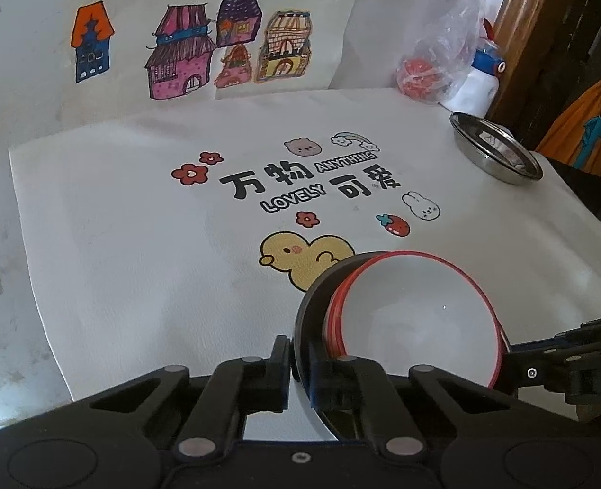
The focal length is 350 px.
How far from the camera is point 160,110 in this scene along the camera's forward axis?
0.351 meters

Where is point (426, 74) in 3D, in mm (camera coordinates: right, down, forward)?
(210, -286, 517)

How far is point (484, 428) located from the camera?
0.058 meters

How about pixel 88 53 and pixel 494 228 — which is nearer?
pixel 88 53

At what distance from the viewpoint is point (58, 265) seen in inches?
7.70

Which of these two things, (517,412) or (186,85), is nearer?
(517,412)

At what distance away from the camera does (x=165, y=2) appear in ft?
0.887

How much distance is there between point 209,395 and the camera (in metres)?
0.077

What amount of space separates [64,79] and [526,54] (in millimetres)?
768

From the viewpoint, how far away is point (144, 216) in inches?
9.57

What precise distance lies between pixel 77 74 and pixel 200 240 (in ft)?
0.722

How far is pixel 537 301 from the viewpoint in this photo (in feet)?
0.913

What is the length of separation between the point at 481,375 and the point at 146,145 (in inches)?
12.56

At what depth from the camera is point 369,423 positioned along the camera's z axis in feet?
0.219

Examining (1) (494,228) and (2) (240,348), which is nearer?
(2) (240,348)

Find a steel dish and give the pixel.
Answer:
(493,152)

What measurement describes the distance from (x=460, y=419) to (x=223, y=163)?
0.285 m

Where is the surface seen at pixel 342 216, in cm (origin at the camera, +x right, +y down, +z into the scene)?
(3.5, -2.3, 29.3)
